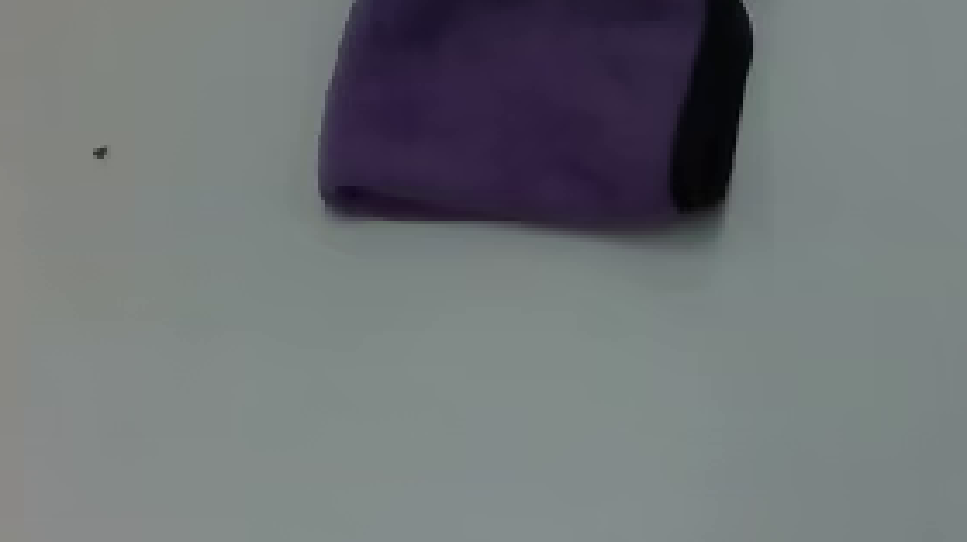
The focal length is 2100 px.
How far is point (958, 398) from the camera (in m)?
0.530
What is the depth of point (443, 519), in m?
0.521
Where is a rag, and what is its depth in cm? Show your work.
Position in the image: (523, 94)
Endpoints: (336, 60), (751, 60)
Apparent span = 751 - 336 = 415 px
Actual span ≈ 11.5 cm
Distance from the camera = focal length * actual span / apparent span = 2100 * 11.5 / 415 = 58.2 cm
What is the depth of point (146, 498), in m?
0.526
